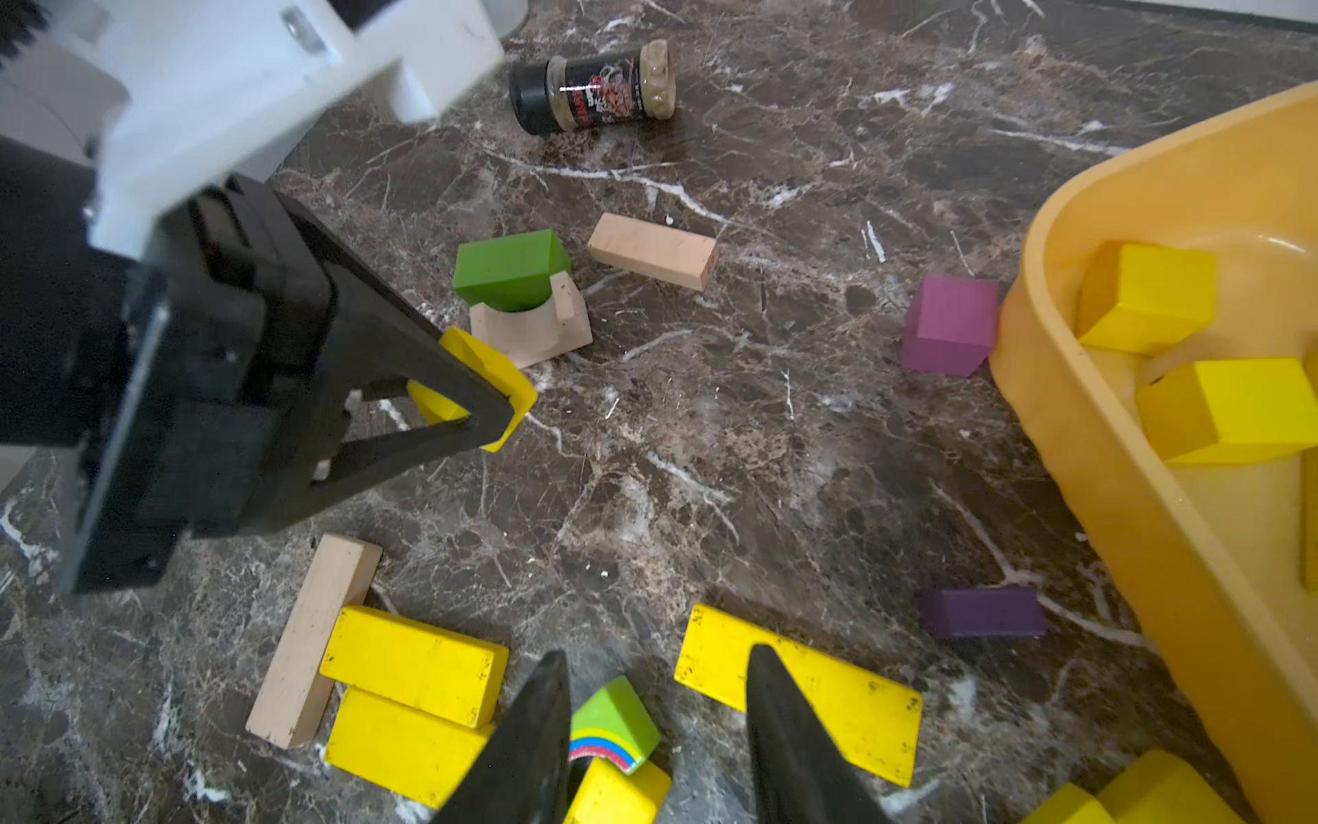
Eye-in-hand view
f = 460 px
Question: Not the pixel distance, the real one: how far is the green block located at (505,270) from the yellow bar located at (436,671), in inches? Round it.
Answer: 8 in

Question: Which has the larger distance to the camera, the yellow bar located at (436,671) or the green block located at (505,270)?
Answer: The green block

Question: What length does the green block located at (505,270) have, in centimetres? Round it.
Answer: 7 cm

